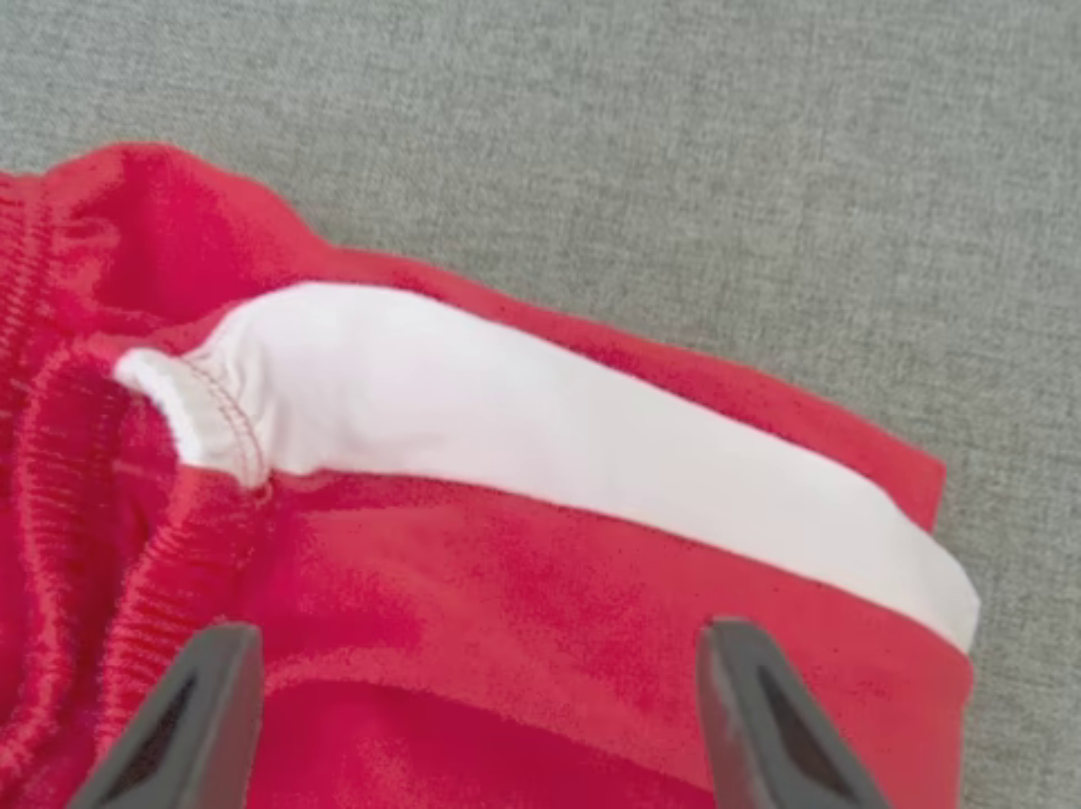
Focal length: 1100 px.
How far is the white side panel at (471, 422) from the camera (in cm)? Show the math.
True span ≈ 11.0 cm
Opposite edges: (143, 347), (912, 523)
Span in pixels = √((912 - 143)² + (523 - 347)²) = 789 px
Distance from the camera = focal length · true span / span in pixels = 1100 · 11.0 / 789 = 15.3 cm
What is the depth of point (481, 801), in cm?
14.9
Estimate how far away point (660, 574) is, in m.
0.15
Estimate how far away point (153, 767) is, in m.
0.09
